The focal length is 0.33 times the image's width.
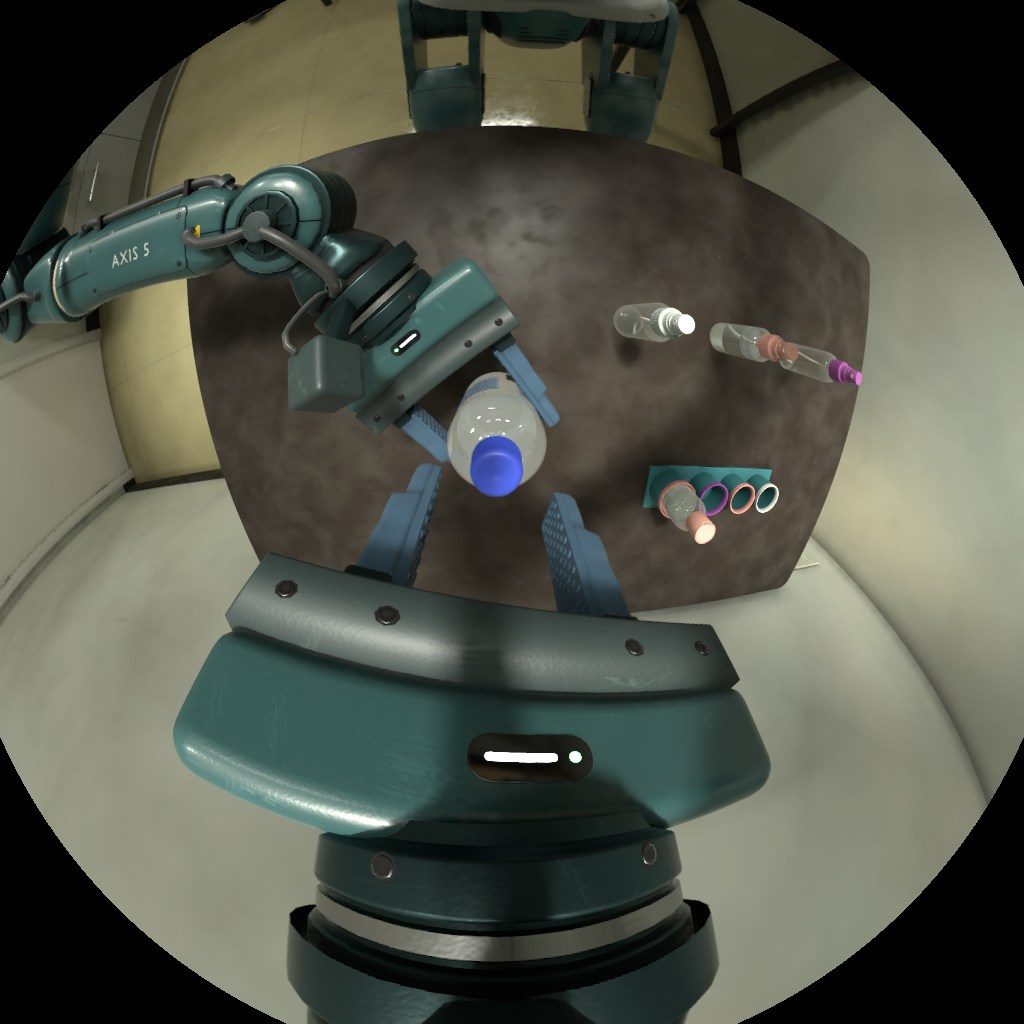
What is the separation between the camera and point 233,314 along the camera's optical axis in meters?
0.232

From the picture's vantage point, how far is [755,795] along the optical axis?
0.717ft

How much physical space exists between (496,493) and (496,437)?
0.031 meters

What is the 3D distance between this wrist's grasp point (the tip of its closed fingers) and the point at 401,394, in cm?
8.9

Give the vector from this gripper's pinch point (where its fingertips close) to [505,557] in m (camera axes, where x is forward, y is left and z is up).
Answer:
(0.261, 0.000, -0.063)

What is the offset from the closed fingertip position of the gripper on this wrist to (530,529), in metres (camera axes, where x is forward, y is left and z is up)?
(0.240, -0.030, -0.027)

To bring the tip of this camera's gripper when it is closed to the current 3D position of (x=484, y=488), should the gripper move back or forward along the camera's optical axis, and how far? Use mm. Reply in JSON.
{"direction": "forward", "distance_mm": 24}

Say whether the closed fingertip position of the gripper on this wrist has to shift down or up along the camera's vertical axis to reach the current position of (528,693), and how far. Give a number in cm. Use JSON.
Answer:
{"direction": "down", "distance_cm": 3.8}

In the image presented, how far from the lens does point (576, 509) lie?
14.1 centimetres

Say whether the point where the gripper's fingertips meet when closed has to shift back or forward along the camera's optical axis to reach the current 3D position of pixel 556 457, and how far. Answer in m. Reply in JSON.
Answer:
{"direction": "forward", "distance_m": 0.194}

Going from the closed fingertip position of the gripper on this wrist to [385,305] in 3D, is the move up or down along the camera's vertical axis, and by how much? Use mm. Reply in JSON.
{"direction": "up", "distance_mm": 95}

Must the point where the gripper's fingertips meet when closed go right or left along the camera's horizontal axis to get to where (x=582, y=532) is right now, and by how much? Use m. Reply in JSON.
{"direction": "right", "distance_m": 0.035}

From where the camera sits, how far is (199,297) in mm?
210

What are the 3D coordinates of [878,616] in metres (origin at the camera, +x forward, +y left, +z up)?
(0.386, -0.787, -0.224)

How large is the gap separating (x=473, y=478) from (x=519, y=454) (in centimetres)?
2.8

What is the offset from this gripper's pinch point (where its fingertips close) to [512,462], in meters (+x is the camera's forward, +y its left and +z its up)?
(0.017, -0.008, 0.019)

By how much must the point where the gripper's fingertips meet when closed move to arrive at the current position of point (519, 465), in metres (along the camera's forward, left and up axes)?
(0.019, -0.012, 0.017)

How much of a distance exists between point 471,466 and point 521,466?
2.6 centimetres

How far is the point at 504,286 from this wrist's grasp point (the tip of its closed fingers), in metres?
0.221

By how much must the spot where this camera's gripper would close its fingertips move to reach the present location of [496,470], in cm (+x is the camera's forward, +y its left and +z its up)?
(2.0, 0.0, 1.5)
